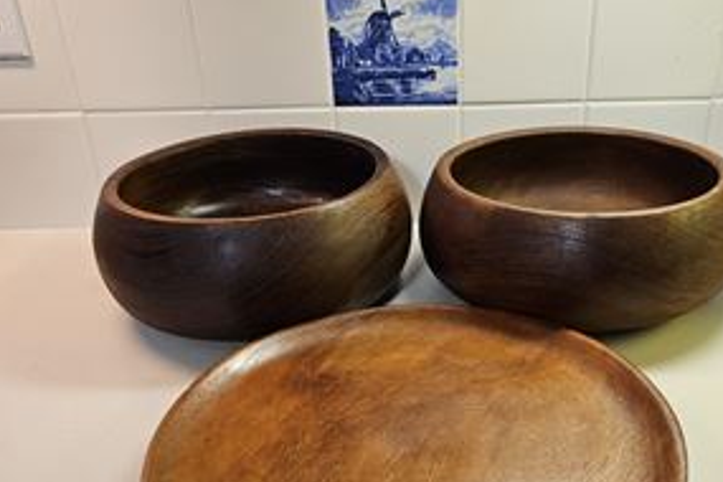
Depth difference? point (602, 105) vs. the dark wooden bowl seen at (252, 232). Measure in centimeters. Just the number.
19.7
how far away is the carved wood salad bowl seen at (584, 224) from the camera in this shot
Measure in centimeters. Just the number.
53.9
From the camera, how far is the shallow wooden platter seen at (417, 475), in centimeters? Just the number.
47.9
